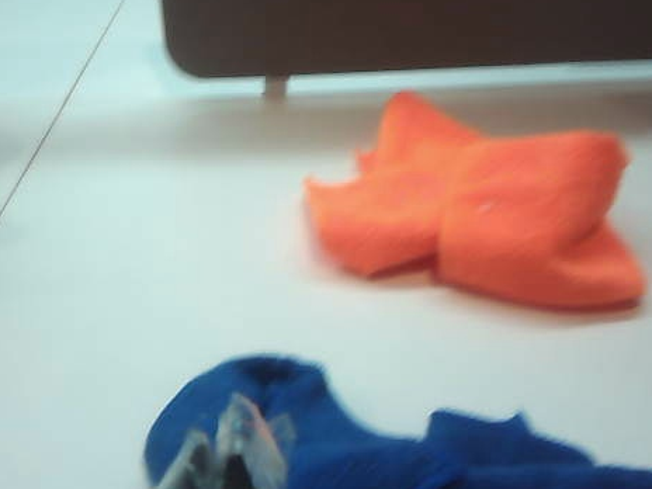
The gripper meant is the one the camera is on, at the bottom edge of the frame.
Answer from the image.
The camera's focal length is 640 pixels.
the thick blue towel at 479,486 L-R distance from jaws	7.5 centimetres to the right
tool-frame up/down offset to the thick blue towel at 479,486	10.1 centimetres down
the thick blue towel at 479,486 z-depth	21.1 centimetres
